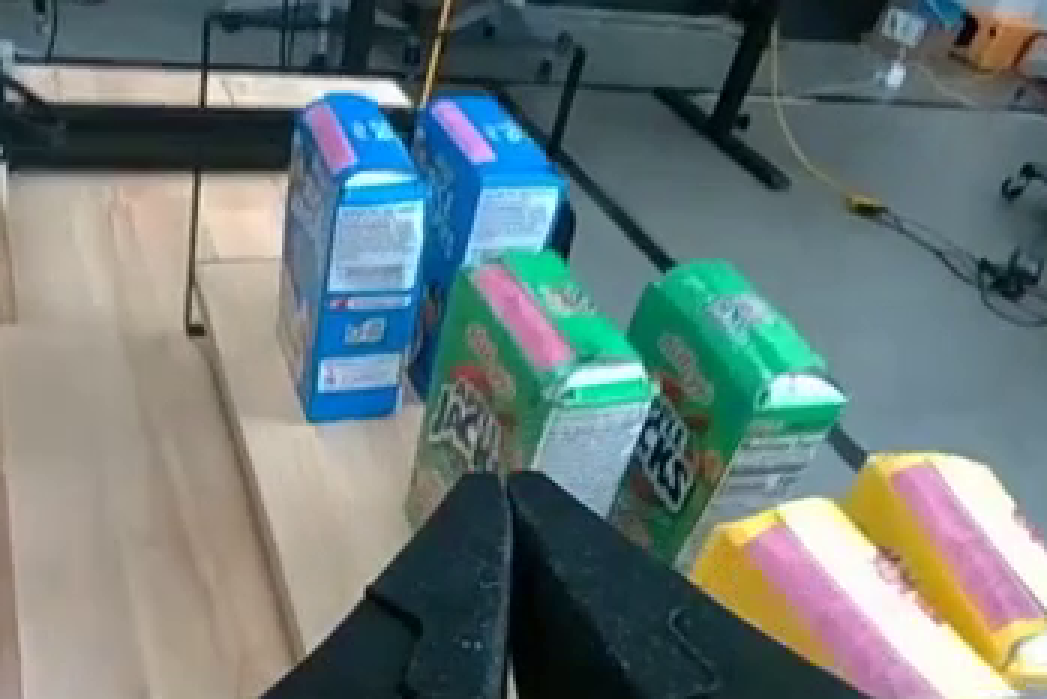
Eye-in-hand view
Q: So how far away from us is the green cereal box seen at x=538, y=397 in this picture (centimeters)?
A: 29.4 centimeters
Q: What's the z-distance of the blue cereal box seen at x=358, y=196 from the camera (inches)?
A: 14.6 inches
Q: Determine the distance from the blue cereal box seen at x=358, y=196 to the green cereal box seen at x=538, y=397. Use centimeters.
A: 12.1 centimeters
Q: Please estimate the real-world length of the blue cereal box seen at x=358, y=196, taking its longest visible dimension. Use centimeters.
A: 13.9 centimeters
